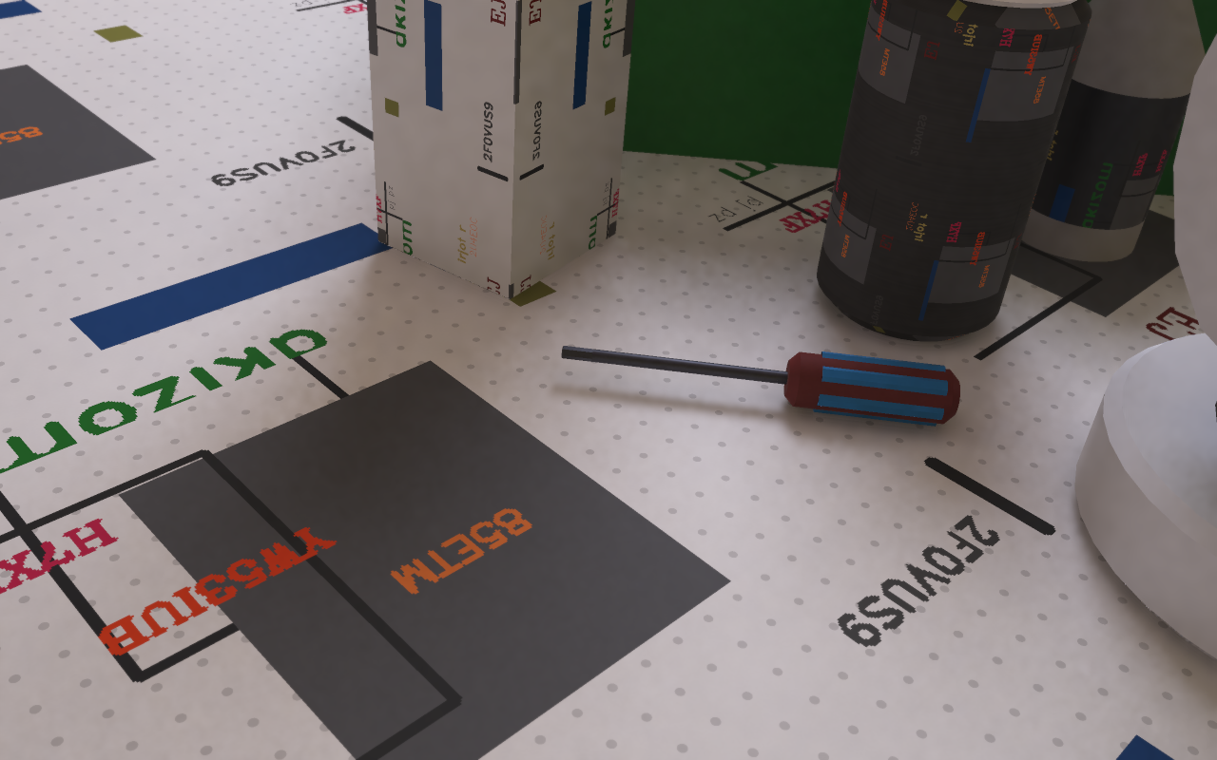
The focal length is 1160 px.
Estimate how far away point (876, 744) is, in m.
0.272
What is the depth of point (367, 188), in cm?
48.6
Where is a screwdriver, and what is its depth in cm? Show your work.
Pixel: (828, 383)
Opposite edges: (561, 351), (959, 398)
Size in the image = √((959 - 561)² + (398 - 351)²) = 401 px
True size ≈ 12.7 cm
Depth = focal length × true size / size in the image = 1160 × 12.7 / 401 = 36.7 cm
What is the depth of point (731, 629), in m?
0.299
